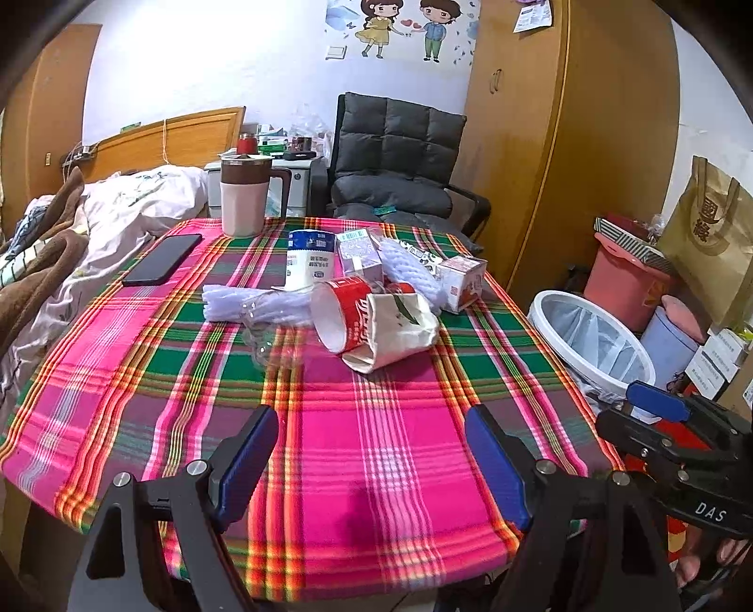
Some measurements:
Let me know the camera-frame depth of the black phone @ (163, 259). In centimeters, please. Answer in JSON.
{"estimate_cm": 33.4}
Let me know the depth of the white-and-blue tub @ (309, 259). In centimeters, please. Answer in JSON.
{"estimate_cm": 26.7}
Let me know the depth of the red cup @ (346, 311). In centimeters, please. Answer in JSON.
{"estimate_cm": 21.1}
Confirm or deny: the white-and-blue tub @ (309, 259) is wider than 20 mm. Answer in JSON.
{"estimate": true}
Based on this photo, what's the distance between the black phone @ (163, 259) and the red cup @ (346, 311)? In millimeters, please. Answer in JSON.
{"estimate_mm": 327}
